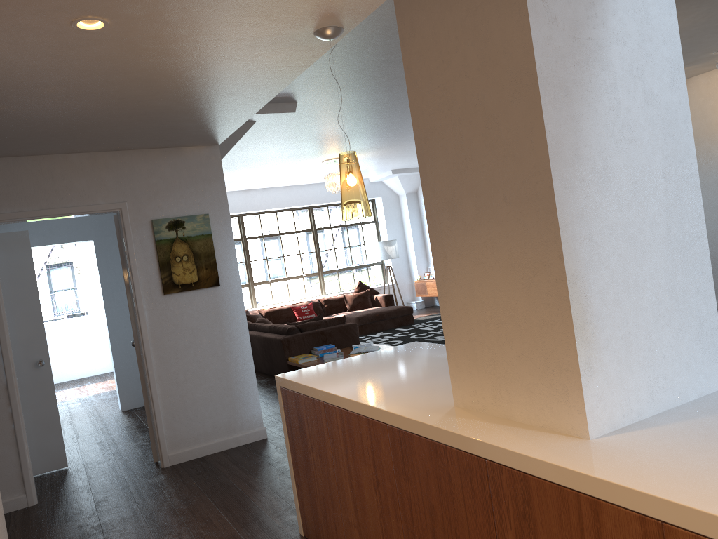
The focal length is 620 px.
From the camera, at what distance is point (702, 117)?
788cm

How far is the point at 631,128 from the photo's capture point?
5.78ft

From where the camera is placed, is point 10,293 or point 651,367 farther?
point 10,293

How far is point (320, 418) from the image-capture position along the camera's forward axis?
282 centimetres

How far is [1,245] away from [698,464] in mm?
5317

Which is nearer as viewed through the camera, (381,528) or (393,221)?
(381,528)

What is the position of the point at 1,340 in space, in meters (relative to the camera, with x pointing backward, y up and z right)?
(-4.41, -0.50, -2.53)

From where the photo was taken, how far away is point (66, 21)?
2.42 m

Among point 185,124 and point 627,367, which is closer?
point 627,367

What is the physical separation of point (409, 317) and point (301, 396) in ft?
27.0

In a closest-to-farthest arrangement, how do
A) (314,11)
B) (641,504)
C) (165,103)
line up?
1. (641,504)
2. (314,11)
3. (165,103)

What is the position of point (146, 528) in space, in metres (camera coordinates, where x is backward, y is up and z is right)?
(-3.72, -1.55, -1.27)

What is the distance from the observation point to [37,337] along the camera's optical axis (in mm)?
5229

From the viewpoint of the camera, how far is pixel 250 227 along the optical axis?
1272cm

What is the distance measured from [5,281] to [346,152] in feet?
12.0

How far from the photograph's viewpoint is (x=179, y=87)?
11.4ft

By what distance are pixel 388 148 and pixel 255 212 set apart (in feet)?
12.8

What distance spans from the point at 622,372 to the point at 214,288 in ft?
12.9

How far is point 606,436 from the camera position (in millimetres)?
1639

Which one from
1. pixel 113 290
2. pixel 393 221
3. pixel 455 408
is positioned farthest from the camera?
pixel 393 221

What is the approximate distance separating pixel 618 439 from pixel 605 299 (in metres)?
0.37

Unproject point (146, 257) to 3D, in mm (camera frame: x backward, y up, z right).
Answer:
(-4900, 91, -1677)

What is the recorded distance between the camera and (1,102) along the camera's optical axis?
3.27 meters
